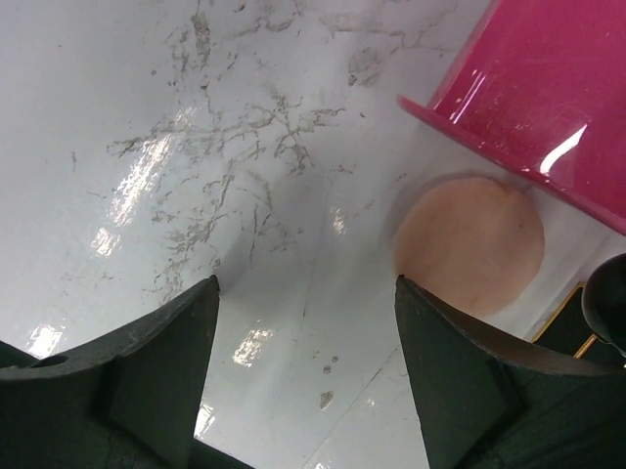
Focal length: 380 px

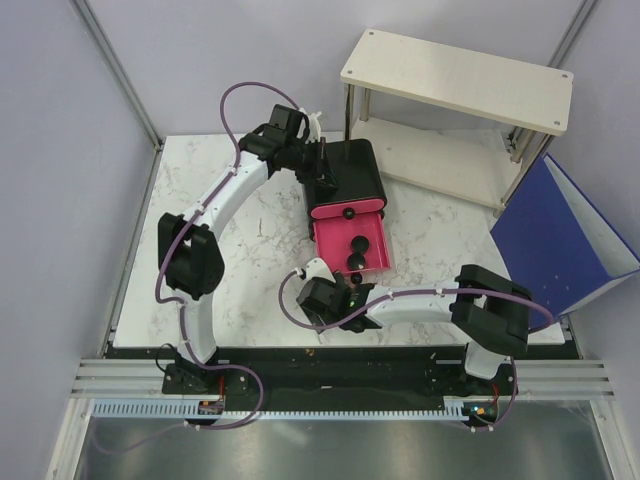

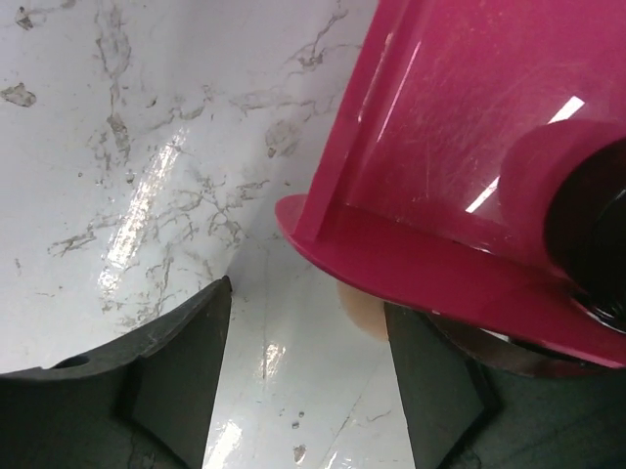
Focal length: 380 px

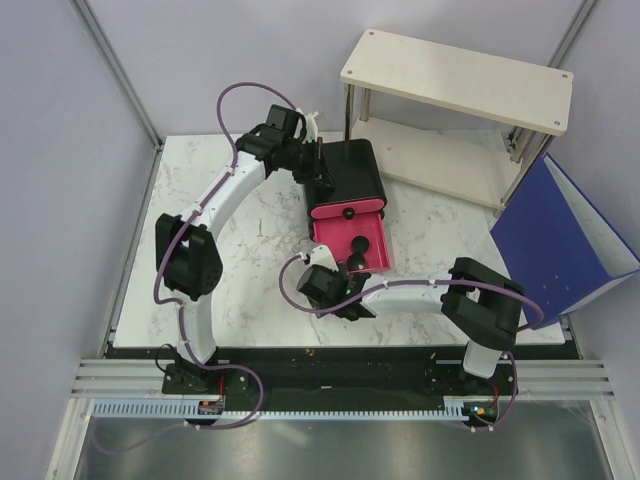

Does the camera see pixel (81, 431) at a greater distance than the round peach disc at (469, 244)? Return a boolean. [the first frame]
false

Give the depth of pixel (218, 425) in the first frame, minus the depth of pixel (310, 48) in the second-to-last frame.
30mm

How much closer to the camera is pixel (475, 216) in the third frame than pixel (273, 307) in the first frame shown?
50mm

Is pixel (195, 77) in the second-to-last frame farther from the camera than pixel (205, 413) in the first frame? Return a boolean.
false

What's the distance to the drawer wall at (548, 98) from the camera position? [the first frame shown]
101mm

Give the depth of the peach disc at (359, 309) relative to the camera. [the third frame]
154mm

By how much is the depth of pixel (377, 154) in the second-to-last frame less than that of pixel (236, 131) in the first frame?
39mm

